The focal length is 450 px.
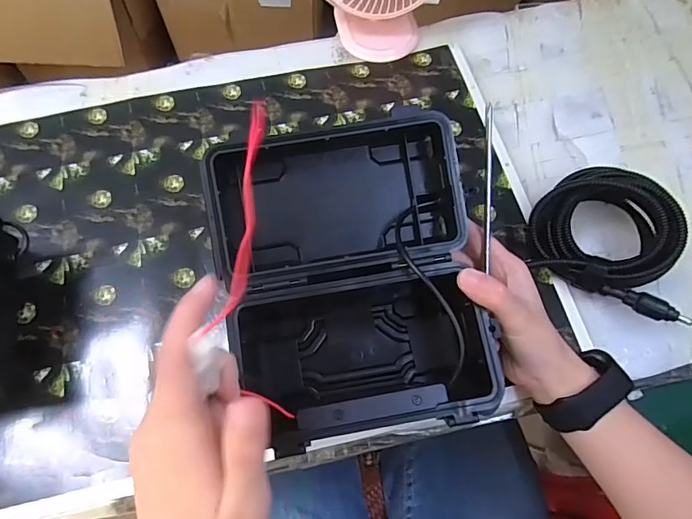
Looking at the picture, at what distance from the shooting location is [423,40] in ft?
1.740

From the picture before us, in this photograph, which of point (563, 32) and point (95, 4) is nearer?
point (563, 32)

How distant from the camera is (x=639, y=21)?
1.773 feet

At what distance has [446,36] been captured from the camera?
528 mm

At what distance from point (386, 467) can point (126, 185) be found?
17.94 inches

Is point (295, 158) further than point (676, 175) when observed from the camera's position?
No

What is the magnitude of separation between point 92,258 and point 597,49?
585 millimetres

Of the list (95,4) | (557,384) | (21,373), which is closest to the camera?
(557,384)

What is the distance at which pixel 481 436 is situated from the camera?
0.538 meters

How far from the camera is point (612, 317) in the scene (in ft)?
1.319

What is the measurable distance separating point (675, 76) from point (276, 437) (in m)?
0.554

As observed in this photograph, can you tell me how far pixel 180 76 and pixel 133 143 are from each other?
0.101 meters

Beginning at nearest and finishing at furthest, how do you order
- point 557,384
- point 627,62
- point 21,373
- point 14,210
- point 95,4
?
point 557,384
point 21,373
point 14,210
point 627,62
point 95,4

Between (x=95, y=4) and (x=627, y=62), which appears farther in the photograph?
(x=95, y=4)

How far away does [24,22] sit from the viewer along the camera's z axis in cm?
107.7

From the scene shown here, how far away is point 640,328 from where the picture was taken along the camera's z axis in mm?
399

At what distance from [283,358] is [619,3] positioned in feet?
1.883

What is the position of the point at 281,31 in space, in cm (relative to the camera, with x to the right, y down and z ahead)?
(-17.2, -60.4, 120.3)

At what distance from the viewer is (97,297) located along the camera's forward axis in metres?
0.406

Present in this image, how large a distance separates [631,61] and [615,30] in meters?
0.051

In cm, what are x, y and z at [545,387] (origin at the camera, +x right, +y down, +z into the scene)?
(14.8, 9.5, 34.1)

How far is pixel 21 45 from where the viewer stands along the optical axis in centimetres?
110.0

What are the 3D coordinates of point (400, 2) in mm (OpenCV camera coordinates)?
(58, -278, 494)
